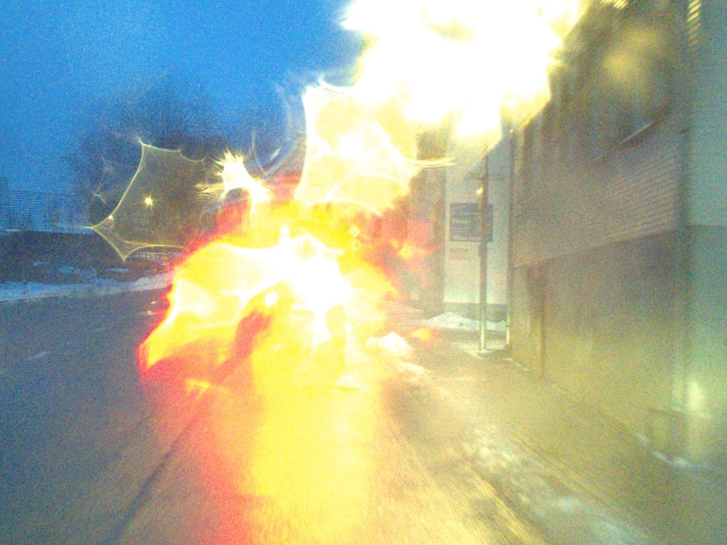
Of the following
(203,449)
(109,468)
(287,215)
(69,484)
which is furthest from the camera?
(287,215)

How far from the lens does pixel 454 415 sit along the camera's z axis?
1019 cm

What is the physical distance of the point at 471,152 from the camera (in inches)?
1051

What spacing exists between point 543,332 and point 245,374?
4627mm

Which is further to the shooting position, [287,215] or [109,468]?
[287,215]

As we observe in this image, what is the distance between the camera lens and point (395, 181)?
163 feet

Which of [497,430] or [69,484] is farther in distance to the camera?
[497,430]

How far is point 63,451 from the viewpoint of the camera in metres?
8.02

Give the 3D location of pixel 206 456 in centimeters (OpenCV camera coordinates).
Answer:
(-137, 154, 804)

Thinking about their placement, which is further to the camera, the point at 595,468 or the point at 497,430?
the point at 497,430

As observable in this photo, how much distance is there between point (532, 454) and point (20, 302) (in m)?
33.1

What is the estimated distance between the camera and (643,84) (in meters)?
9.44

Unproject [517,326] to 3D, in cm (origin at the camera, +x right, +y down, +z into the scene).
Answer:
(260, 87, 1580)

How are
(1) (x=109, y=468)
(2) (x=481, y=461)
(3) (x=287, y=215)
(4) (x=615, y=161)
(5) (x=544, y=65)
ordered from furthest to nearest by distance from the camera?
(3) (x=287, y=215) → (5) (x=544, y=65) → (4) (x=615, y=161) → (2) (x=481, y=461) → (1) (x=109, y=468)

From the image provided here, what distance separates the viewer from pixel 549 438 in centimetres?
851

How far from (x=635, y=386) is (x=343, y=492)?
3.59 m

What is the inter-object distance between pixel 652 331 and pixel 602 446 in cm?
113

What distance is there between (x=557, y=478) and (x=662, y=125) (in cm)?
333

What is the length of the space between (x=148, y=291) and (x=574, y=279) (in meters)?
32.8

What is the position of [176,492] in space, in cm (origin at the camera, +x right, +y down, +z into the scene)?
(-141, 158, 690)

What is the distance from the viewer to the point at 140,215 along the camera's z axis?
223 ft

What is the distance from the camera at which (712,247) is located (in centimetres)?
754

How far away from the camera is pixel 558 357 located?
1264 centimetres
